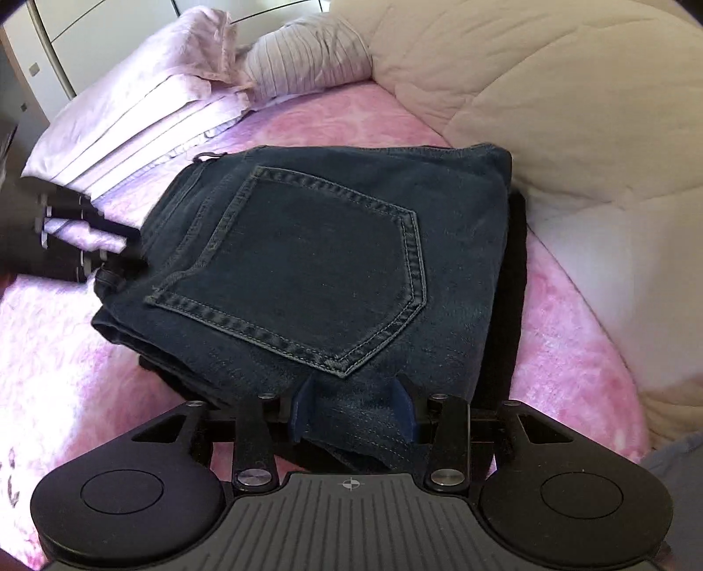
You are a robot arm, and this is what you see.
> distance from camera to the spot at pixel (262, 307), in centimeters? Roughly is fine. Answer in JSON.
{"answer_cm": 20}
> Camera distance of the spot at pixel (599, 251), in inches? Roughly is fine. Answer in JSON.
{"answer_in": 8}
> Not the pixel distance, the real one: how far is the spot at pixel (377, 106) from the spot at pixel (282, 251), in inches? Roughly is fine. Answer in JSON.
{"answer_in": 19}
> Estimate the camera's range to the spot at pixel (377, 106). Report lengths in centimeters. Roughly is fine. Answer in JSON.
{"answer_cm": 55}
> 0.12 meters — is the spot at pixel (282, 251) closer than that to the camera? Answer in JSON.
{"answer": false}
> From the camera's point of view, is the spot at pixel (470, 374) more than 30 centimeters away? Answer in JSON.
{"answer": false}
